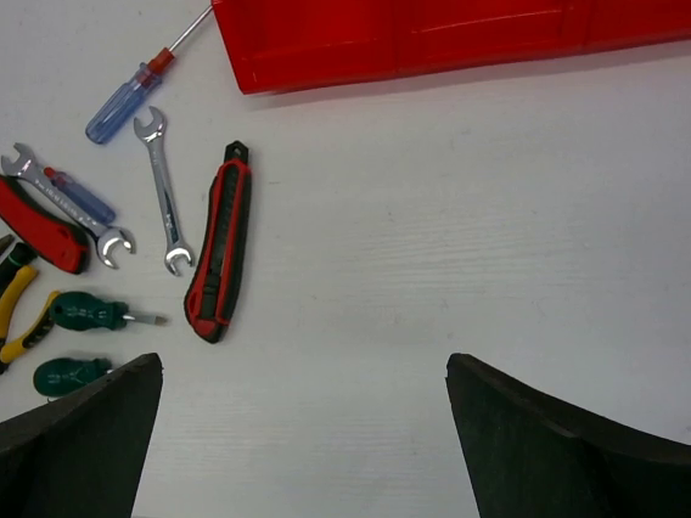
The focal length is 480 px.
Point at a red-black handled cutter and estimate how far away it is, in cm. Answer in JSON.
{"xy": [213, 292], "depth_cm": 37.0}
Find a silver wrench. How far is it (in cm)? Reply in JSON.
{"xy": [24, 168], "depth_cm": 44.2}
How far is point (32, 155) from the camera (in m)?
0.444
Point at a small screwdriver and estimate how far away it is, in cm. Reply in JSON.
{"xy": [133, 94], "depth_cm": 41.0}
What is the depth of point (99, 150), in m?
0.428
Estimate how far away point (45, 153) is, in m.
0.442
